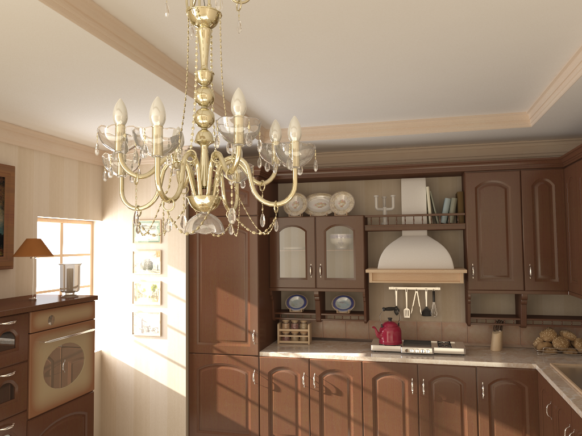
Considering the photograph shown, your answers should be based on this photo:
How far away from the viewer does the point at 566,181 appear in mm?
3707

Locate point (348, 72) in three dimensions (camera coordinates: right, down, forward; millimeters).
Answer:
(306, -781, 2701)

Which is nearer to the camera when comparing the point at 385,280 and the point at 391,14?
the point at 391,14

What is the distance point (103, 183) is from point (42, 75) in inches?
80.5

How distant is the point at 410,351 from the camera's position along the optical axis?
12.5ft

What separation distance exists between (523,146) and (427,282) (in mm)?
1394

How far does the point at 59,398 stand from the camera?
10.1 ft

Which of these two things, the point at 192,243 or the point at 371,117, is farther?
the point at 192,243

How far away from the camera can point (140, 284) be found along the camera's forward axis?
4221 millimetres

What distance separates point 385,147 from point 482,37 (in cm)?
207

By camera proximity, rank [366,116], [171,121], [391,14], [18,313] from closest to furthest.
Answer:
[391,14], [18,313], [171,121], [366,116]

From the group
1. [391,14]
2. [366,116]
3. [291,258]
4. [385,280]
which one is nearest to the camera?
[391,14]

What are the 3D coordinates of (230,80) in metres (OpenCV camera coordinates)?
(-0.34, -0.77, 2.82)

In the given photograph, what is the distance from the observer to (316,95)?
10.2ft

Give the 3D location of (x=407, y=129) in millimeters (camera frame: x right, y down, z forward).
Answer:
(878, -664, 3788)

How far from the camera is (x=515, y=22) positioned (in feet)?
6.91

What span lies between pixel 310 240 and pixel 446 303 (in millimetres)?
1258

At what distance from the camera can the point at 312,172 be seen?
4229mm

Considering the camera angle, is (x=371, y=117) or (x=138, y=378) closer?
(x=371, y=117)

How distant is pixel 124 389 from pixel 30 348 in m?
1.52

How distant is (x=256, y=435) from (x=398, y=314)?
60.1 inches

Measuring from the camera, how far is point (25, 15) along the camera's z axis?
1.77 metres

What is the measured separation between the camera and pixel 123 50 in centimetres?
213
